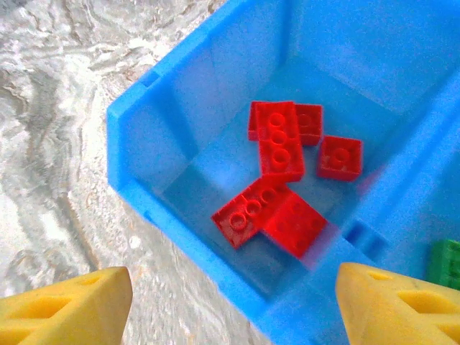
Prompt: Swiping the green block at <444, 258> toward the gripper: right or left, from the camera's view?
Response: left

Prompt: Which direction, as seen by the camera, would carry the red lego at <341, 154> away from the green block at <444, 258> rather than toward it: right or left?
Response: left

